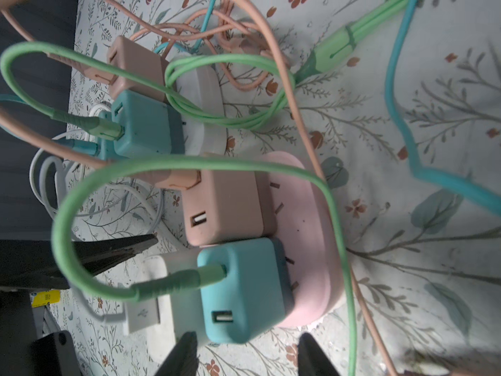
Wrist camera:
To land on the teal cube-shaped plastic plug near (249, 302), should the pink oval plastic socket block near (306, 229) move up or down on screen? down
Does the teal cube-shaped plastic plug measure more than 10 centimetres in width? no
